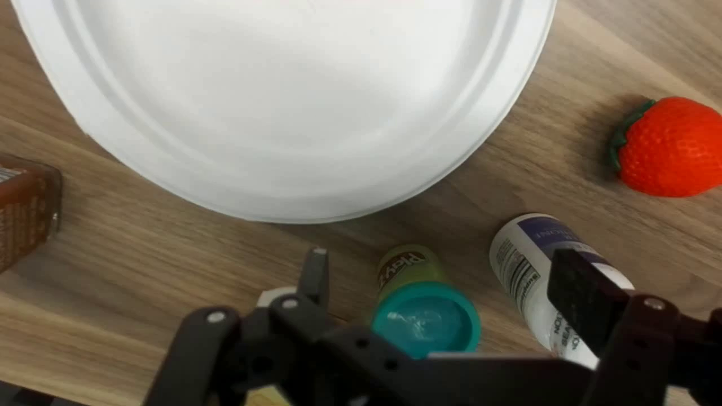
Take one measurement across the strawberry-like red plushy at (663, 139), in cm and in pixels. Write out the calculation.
True size ≈ 4.5 cm
Endpoints: (663, 98), (663, 197)
Size in the image = 197 - 98 = 99 px
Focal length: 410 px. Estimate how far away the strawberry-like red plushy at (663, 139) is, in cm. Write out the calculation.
Depth = focal length · true size / size in the image = 410 · 4.5 / 99 = 18.6 cm
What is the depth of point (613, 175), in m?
0.222
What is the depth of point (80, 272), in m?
0.232
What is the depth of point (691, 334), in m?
0.110
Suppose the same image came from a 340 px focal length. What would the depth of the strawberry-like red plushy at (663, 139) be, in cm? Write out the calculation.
Depth = focal length · true size / size in the image = 340 · 4.5 / 99 = 15.5 cm
